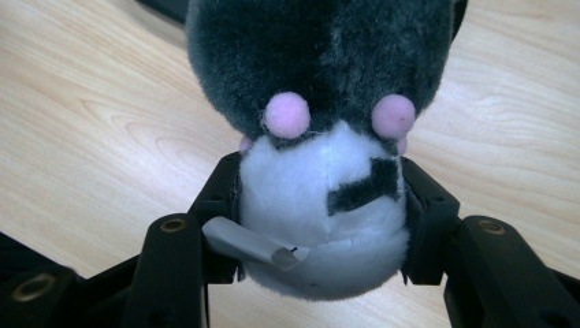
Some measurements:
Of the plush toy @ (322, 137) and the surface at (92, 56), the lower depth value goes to the plush toy @ (322, 137).
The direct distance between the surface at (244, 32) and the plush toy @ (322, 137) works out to 2.8 centimetres.
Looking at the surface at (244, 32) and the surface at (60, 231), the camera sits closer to the surface at (244, 32).
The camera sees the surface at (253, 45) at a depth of 6.3 centimetres.
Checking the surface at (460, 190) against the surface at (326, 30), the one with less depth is the surface at (326, 30).
